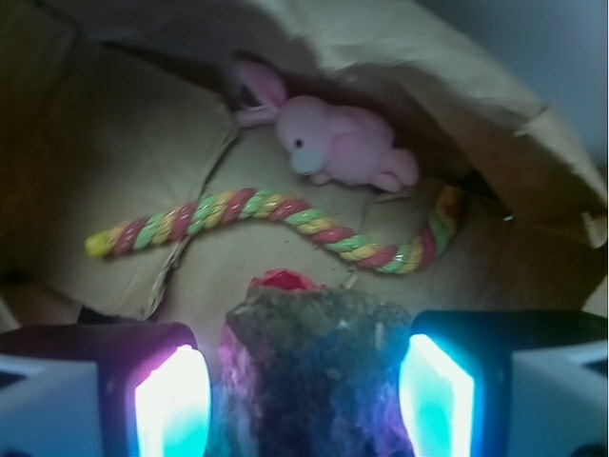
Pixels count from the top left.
> depth of the point at (423, 177)
1) 0.195 m 2) 0.108 m
1) 0.195 m
> Work out how far the point at (133, 124) is from the camera's viewpoint.
1) 0.124 m 2) 0.466 m 3) 0.193 m 4) 0.300 m
3) 0.193 m
> How far apart, point to point, are the point at (133, 124) and the point at (307, 228)?
1) 0.046 m 2) 0.127 m 3) 0.077 m
2) 0.127 m
> Measure the straight-line distance from the point at (540, 78) to the point at (25, 296).
1) 0.183 m 2) 0.382 m
2) 0.382 m
> I want to know how far the point at (382, 23) is from the camera.
1) 0.125 m 2) 0.079 m
2) 0.079 m
> So how far away from us is the point at (34, 86) in this picture?
1) 0.086 m 2) 0.160 m
2) 0.160 m
> Now determine: the point at (540, 78) or the point at (25, 296), which is farther from the camera?
1) the point at (540, 78) 2) the point at (25, 296)
1) the point at (540, 78)
> If you measured straight from the point at (423, 177) to the point at (34, 86) with a ruler, what would you get?
1) 0.167 m 2) 0.459 m 3) 0.327 m 4) 0.233 m
4) 0.233 m
